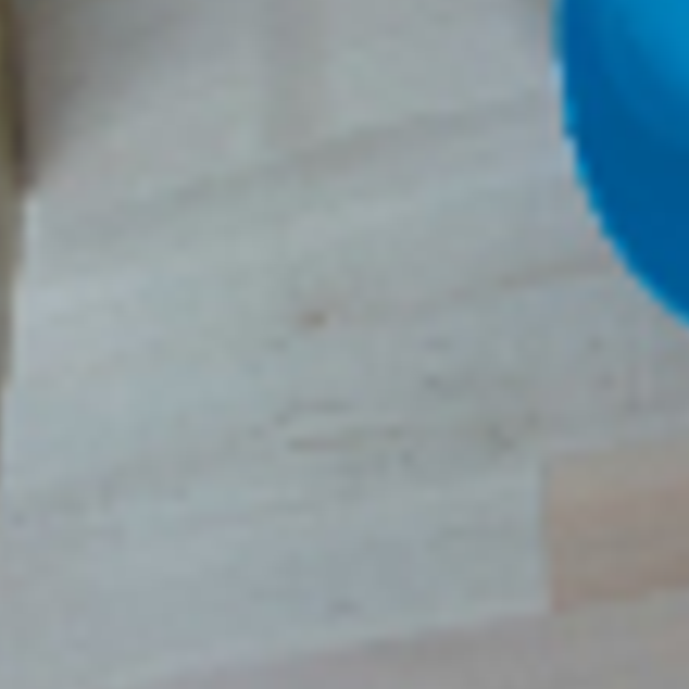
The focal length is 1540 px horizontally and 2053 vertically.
What's the spatial distance between the surface at <244, 394> and the surface at <181, 382> in mm? Return JSON. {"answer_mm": 16}
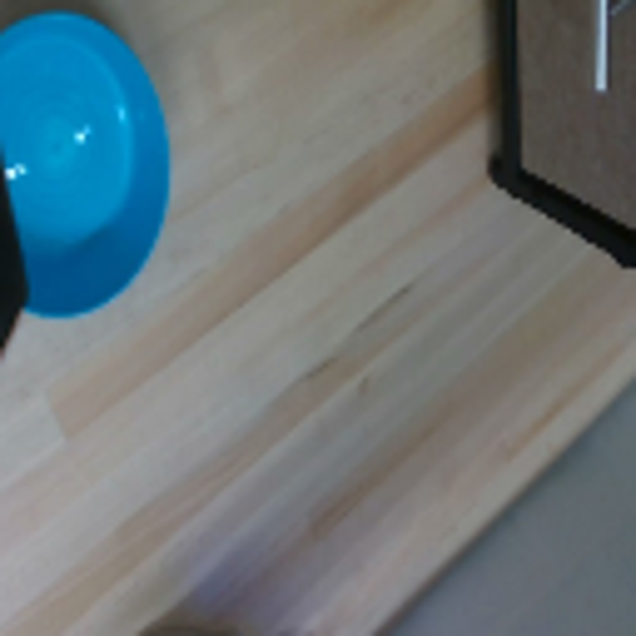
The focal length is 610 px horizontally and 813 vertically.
What's the spatial distance between the surface at <385, 67> and the surface at <260, 171> in mm? Return JSON. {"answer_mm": 116}
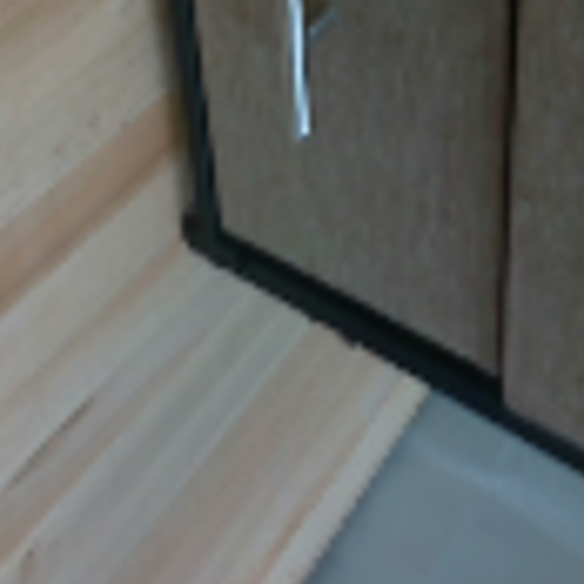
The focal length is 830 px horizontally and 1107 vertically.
What's the spatial distance between the surface at <486, 23> and the silver bar located at <292, 10> in mm? Return JSON. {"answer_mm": 94}
